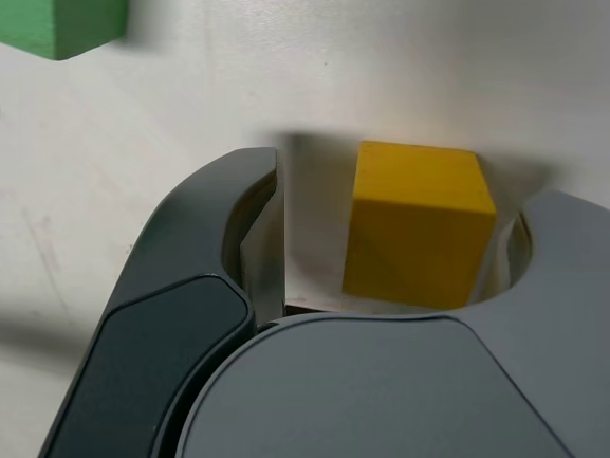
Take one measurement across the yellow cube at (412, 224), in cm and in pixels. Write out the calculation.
Real size ≈ 3.7 cm
Opposite edges: (351, 218), (491, 234)
Size in pixels = √((491 − 351)² + (234 − 218)²) = 141 px
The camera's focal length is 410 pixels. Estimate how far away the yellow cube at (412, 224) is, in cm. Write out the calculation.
Distance from the camera = focal length × real size ÷ size in pixels = 410 × 3.7 ÷ 141 = 10.8 cm
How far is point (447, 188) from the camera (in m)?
0.118
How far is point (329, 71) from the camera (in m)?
0.141
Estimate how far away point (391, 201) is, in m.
0.112
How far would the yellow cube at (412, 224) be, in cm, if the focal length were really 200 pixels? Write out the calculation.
Distance from the camera = focal length × real size ÷ size in pixels = 200 × 3.7 ÷ 141 = 5.2 cm
